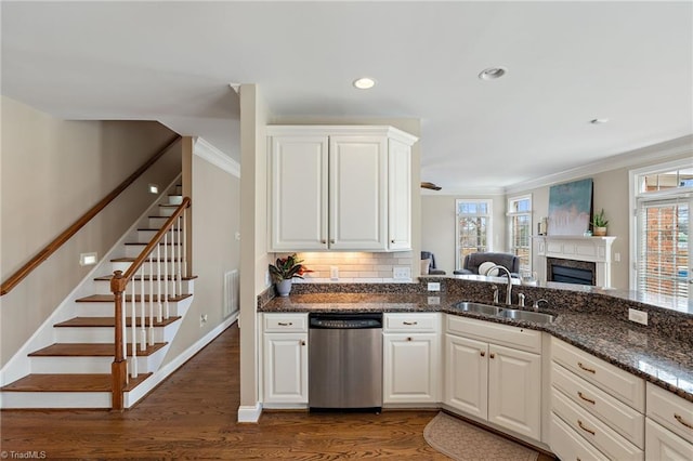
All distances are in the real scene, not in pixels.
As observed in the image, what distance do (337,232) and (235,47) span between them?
5.07 feet

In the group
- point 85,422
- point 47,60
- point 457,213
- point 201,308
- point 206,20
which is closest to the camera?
point 206,20

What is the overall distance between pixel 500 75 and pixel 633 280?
4321mm

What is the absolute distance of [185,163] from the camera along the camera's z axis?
369 cm

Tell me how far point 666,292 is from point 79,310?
7.13 metres

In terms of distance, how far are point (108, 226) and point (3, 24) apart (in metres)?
2.49

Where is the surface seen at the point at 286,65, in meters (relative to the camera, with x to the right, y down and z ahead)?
(-0.41, -1.12, 2.12)

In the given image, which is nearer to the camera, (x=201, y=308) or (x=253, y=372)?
(x=253, y=372)

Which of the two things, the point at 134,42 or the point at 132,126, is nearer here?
the point at 134,42

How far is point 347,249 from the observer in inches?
110

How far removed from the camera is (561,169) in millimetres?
5797

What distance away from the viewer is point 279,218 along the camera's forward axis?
276cm

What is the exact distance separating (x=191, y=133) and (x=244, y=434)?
3043 mm

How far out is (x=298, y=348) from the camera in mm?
2504

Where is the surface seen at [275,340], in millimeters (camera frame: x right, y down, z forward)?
(-566, 877, 2500)

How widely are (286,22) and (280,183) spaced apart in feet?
4.28

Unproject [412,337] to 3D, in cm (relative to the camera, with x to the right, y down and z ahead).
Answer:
(53, 86, 253)

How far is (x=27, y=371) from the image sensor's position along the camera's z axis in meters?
2.77

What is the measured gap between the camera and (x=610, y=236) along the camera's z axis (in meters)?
4.96

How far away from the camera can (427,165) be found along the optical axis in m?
5.43

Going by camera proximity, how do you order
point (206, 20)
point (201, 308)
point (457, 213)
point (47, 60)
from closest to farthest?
point (206, 20)
point (47, 60)
point (201, 308)
point (457, 213)

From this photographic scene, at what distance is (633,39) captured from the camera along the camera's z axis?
182 cm
